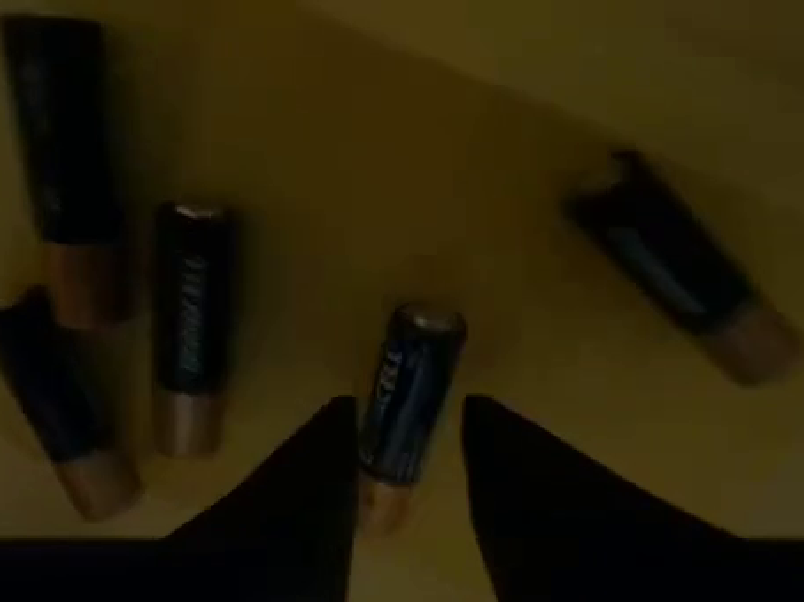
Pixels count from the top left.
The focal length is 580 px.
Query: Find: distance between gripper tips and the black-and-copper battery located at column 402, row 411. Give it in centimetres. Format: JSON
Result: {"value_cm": 0.4}
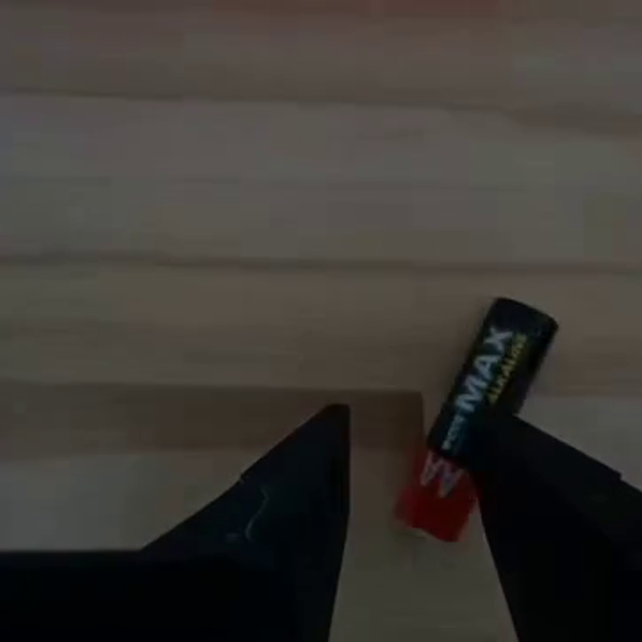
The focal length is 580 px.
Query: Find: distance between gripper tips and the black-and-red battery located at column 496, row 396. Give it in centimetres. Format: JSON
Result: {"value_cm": 1.7}
